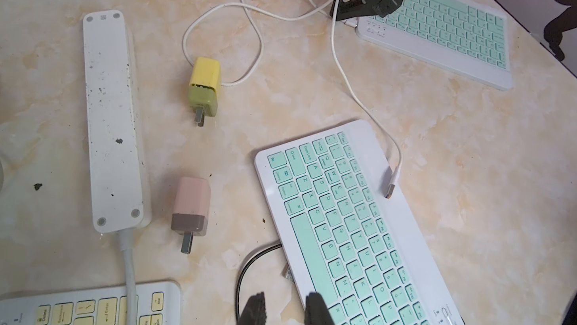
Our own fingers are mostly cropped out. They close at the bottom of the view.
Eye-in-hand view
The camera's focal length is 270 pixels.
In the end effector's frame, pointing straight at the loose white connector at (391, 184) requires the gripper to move down.
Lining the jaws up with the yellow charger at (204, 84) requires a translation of 77 mm left and 32 mm up.
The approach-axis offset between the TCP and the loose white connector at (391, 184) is 200 mm.
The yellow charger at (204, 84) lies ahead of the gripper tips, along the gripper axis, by 208 mm.
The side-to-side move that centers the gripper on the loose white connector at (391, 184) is 127 mm right.
